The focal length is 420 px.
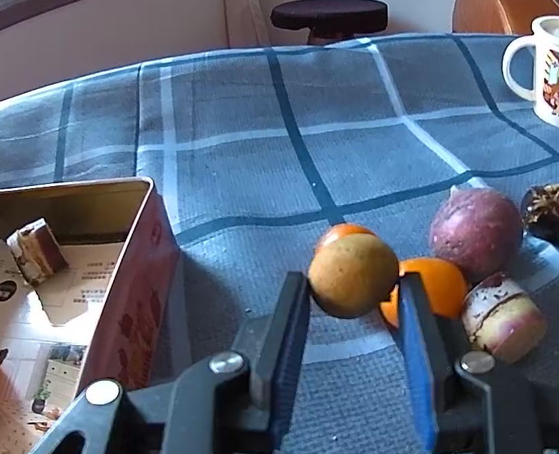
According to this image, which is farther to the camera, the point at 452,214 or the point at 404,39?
the point at 404,39

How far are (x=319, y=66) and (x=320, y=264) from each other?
0.30 m

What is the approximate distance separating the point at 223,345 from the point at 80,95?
0.963 ft

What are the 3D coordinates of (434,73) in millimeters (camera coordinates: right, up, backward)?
(152, 153, -372)

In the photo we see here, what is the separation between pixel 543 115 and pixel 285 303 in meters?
0.38

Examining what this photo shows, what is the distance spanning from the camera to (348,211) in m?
0.27

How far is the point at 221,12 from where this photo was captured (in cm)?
213.5

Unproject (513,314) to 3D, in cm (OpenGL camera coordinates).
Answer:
(9.4, -3.9, -14.8)

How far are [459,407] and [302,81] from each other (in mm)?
341

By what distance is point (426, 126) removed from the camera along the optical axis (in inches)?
13.39

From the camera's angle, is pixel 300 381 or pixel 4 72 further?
pixel 4 72

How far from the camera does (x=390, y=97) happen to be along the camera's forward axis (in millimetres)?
364

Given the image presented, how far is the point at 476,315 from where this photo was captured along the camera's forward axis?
0.525 feet

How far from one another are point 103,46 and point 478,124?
1.49m

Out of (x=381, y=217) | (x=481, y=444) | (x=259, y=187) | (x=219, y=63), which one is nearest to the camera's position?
(x=481, y=444)

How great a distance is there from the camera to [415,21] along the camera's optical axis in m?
2.14

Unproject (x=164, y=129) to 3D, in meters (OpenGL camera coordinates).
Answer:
(-0.101, 0.080, -0.340)

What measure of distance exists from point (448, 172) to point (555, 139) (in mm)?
138

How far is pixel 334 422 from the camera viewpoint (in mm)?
153

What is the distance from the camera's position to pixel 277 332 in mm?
94

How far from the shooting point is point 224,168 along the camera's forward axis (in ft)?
1.02

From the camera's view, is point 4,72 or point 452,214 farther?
point 4,72

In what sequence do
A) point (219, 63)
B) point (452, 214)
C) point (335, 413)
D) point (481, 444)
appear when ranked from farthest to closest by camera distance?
point (219, 63) → point (452, 214) → point (335, 413) → point (481, 444)
